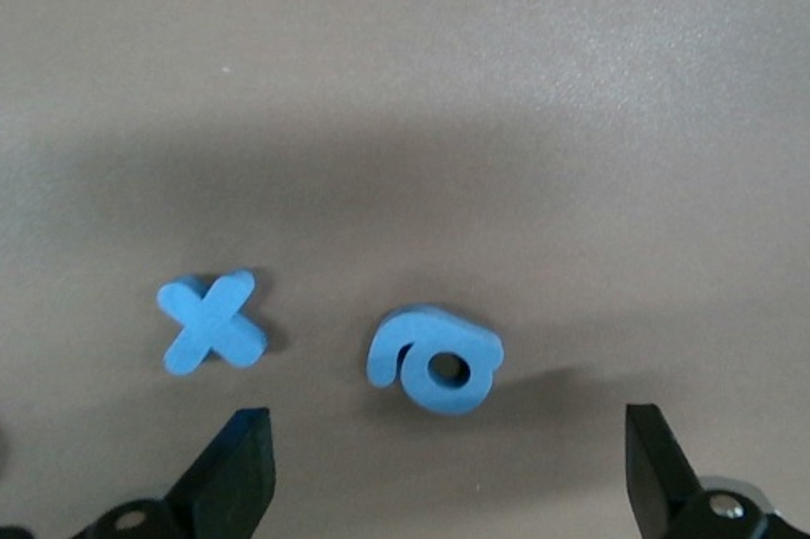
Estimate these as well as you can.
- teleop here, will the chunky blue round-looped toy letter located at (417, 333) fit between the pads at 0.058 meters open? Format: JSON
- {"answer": true}
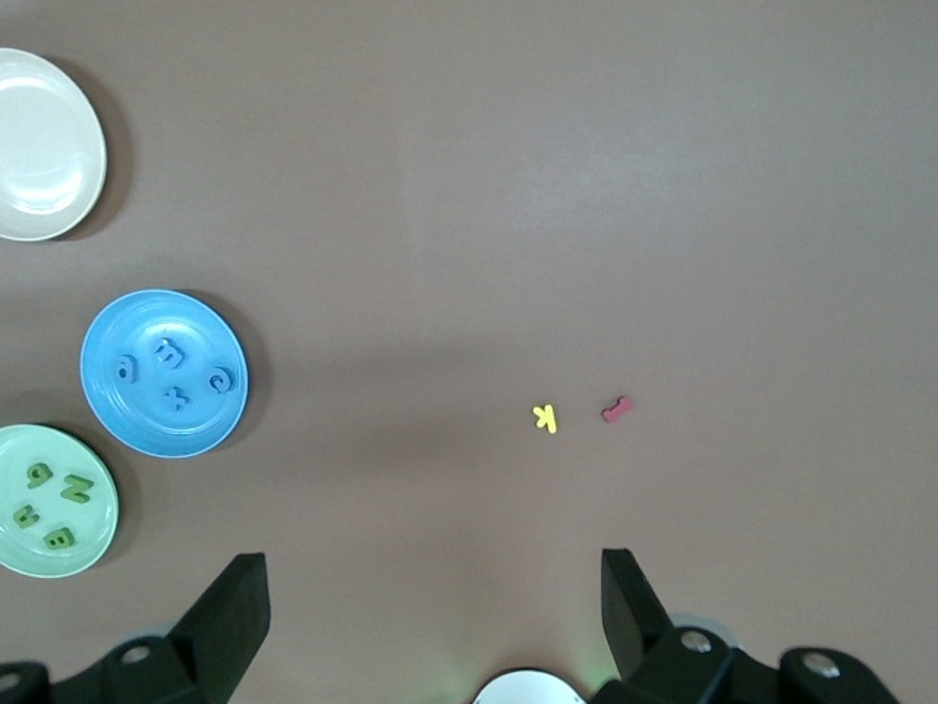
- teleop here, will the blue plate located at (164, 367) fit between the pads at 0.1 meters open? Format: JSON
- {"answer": false}
